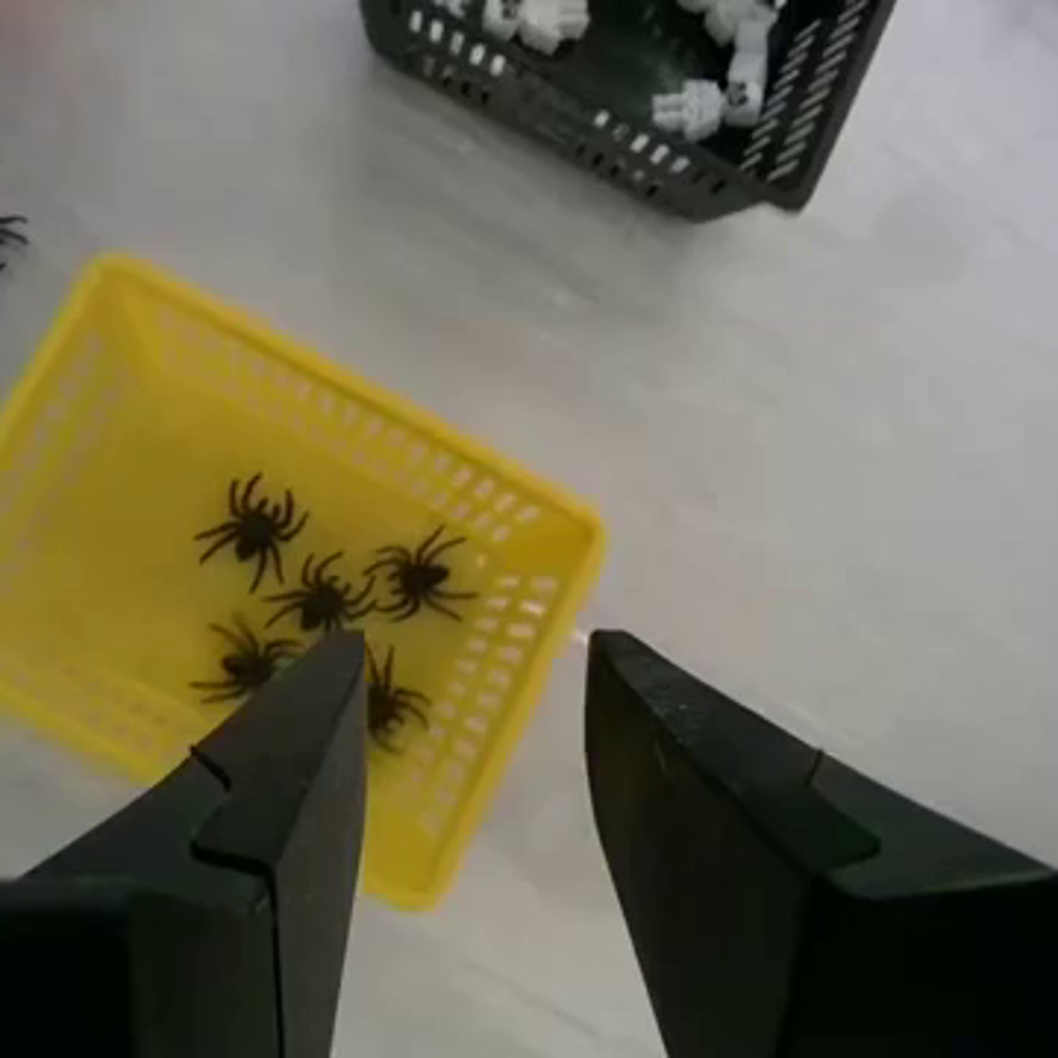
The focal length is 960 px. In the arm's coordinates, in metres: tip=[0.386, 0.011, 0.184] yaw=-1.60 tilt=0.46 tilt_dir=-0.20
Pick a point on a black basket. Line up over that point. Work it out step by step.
Black basket: pixel (571, 98)
Where the gripper would land: (391, 645)
Error right in the image ≈ 0.050 m
Error up in the image ≈ 0.160 m
Image right, in the arm's axes = (cos(yaw), sin(yaw)) = (cos(-1.60), sin(-1.60)) = (-0.029, -1.000)
Image up, in the arm's axes = (-sin(yaw), cos(yaw)) = (1.000, -0.029)
Move = error right * image right + error up * image up = 0.050 * (-0.029, -1.000) + 0.160 * (1.000, -0.029) = (0.159, -0.055) m
Target = tip + move = (0.386, 0.011) + (0.159, -0.055) = (0.545, -0.044) m
Length of the move = sqrt(0.159^2 + (-0.055)^2) = 0.168 m
Lined up already (within 0.02 m)? 0.168 >= 0.02, so no
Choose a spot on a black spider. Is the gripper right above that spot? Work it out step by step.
Black spider: pixel (257, 527)
Where the gripper would land: (391, 645)
Error right in the image ≈ -0.041 m
Error up in the image ≈ 0.036 m
Image right, in the arm's axes = (cos(yaw), sin(yaw)) = (cos(-1.60), sin(-1.60)) = (-0.029, -1.000)
Image up, in the arm's axes = (-sin(yaw), cos(yaw)) = (1.000, -0.029)
Move = error right * image right + error up * image up = -0.041 * (-0.029, -1.000) + 0.036 * (1.000, -0.029) = (0.037, 0.040) m
Target = tip + move = (0.386, 0.011) + (0.037, 0.040) = (0.423, 0.051) m
Length of the move = sqrt(0.037^2 + 0.040^2) = 0.054 m
Lined up (within 0.02 m)? 0.054 >= 0.02, so no
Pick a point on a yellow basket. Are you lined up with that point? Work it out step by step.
Yellow basket: pixel (54, 603)
Where the gripper would land: (391, 645)
Error right in the image ≈ -0.099 m
Error up in the image ≈ 0.012 m
Image right, in the arm's axes = (cos(yaw), sin(yaw)) = (cos(-1.60), sin(-1.60)) = (-0.029, -1.000)
Image up, in the arm's axes = (-sin(yaw), cos(yaw)) = (1.000, -0.029)
Move = error right * image right + error up * image up = -0.099 * (-0.029, -1.000) + 0.012 * (1.000, -0.029) = (0.015, 0.099) m
Target = tip + move = (0.386, 0.011) + (0.015, 0.099) = (0.401, 0.110) m
Length of the move = sqrt(0.015^2 + 0.099^2) = 0.100 m
Lined up (within 0.02 m)? 0.100 >= 0.02, so no
